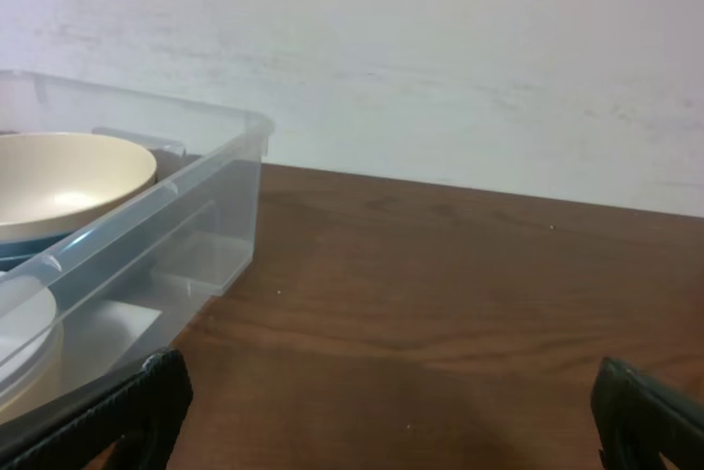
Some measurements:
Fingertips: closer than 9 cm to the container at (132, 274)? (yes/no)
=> no
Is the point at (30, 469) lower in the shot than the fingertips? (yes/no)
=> Yes.
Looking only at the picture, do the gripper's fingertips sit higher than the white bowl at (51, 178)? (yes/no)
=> No.
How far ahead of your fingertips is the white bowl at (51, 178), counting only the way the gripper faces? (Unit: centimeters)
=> Around 29.0 cm forward.
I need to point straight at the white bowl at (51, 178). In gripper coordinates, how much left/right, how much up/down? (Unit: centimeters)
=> Move 30.3 cm left and 4.1 cm down.
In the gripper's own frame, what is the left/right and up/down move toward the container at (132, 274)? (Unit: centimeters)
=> It's 14.6 cm left and 5.1 cm down in the gripper's frame.
